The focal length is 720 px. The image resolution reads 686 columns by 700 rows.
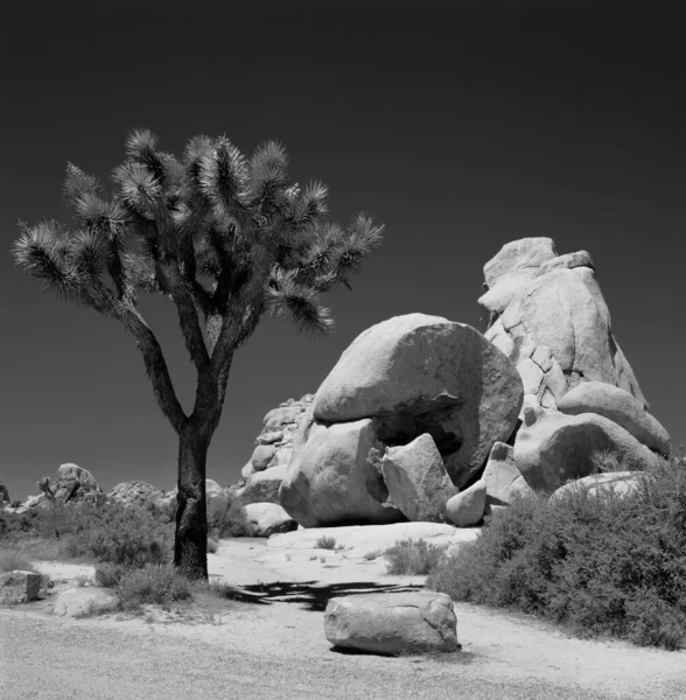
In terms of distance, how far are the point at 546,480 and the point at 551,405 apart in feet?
31.5

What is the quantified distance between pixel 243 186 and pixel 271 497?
2084cm

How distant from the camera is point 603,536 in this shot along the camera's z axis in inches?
398

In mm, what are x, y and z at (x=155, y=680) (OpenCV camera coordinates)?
(-1819, 3214, 6988)

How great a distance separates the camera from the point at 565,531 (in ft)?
34.9

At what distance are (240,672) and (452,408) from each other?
62.2 feet

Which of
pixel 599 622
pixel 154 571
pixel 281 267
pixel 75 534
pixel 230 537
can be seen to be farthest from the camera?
pixel 230 537

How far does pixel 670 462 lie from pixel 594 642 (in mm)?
3299

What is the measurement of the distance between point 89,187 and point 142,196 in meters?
1.61

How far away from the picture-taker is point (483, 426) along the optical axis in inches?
989

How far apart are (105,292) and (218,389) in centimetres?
276

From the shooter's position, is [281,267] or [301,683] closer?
[301,683]

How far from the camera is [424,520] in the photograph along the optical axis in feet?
72.4

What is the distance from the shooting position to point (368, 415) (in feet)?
80.9

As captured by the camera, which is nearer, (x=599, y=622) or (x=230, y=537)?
(x=599, y=622)

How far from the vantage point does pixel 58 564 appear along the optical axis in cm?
1752

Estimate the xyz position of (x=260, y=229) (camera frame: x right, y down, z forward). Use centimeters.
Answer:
(-155, -227, 1355)

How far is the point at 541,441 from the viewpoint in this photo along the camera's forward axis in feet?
66.7

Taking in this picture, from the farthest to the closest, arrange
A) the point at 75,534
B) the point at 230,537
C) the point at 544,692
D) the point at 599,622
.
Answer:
the point at 230,537 → the point at 75,534 → the point at 599,622 → the point at 544,692

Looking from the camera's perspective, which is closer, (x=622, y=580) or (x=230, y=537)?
(x=622, y=580)

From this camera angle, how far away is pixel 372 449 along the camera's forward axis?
2389 centimetres

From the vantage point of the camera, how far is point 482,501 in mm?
20453

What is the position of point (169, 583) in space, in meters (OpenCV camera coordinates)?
(-2.68, 3.62, 11.12)
